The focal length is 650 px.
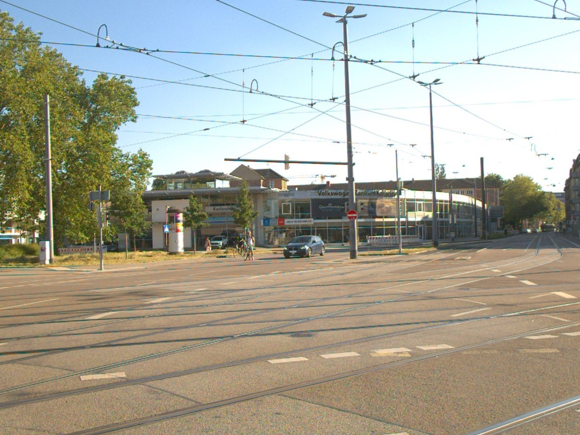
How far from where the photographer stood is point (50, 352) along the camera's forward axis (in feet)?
30.3

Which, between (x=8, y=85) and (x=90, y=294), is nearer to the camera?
(x=90, y=294)

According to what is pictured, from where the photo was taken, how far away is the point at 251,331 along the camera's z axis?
1042cm

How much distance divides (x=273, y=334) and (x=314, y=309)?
3171mm

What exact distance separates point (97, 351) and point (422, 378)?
183 inches

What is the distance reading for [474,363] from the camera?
743 cm

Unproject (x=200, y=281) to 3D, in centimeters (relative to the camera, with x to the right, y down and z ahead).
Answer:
(-322, 219, 2319)

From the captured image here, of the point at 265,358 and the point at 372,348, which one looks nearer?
the point at 265,358

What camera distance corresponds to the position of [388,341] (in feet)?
29.9

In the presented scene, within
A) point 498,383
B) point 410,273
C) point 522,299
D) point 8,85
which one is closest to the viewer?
point 498,383

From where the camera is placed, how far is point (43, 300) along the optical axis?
680 inches

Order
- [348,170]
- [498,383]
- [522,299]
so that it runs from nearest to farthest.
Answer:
[498,383] < [522,299] < [348,170]

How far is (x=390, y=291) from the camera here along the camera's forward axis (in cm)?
1672

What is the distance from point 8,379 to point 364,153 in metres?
32.0

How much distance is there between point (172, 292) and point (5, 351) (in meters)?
9.19

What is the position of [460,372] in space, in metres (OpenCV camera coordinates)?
(1.83, 1.58, 6.91)

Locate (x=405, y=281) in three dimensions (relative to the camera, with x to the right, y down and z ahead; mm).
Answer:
(3614, 1900, 20128)

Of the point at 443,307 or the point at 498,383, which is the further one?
the point at 443,307

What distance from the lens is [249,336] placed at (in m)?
10.1

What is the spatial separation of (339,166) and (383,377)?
3162 cm

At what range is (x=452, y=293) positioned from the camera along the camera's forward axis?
15.7 m

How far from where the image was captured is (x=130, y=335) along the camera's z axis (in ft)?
34.3

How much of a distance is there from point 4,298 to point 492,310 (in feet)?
44.2
